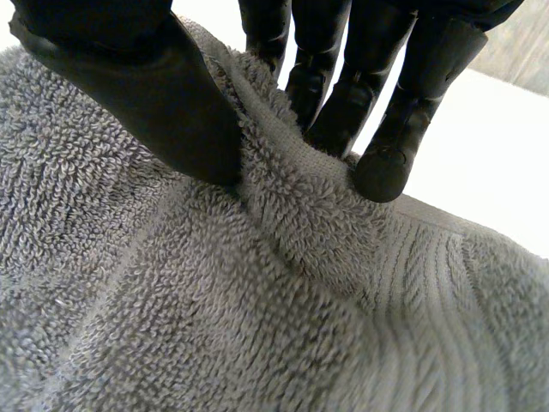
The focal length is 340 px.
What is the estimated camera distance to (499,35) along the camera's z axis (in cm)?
55.1

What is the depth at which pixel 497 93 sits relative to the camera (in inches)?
19.88

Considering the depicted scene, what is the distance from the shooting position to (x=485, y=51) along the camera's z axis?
0.575 m

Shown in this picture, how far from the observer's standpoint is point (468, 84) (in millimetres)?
528

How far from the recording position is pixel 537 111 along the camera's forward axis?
0.474 meters

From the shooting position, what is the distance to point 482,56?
578 millimetres

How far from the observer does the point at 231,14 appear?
665 mm

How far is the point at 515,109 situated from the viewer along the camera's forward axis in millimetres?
467
